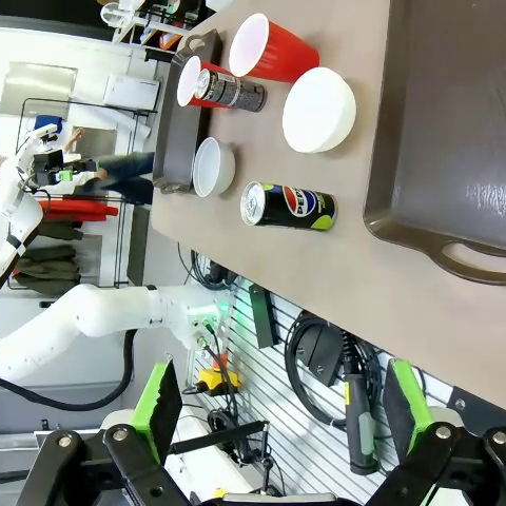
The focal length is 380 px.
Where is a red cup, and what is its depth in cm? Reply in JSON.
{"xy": [267, 52], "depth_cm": 44.8}
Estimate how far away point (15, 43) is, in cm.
295.9
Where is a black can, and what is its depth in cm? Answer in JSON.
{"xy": [267, 205], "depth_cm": 42.7}
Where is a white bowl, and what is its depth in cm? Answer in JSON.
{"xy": [213, 162], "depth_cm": 69.1}
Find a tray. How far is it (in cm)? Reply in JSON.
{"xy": [489, 158], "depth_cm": 31.8}
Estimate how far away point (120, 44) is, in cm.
361.6
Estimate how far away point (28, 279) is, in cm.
373.4
